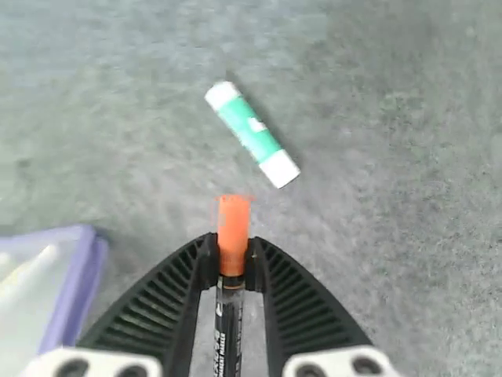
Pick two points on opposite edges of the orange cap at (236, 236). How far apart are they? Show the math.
Real size ≈ 1.1 cm
Edges: (217, 236), (248, 236)
Apparent size = 248 - 217 = 31 px
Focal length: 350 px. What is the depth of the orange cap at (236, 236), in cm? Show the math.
Distance = focal length · real size / apparent size = 350 · 1.1 / 31 = 12.4 cm
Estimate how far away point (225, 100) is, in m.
0.24
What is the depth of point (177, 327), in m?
0.09
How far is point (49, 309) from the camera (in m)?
0.28
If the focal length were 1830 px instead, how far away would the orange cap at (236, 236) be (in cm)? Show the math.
Distance = focal length · real size / apparent size = 1830 · 1.1 / 31 = 64.9 cm
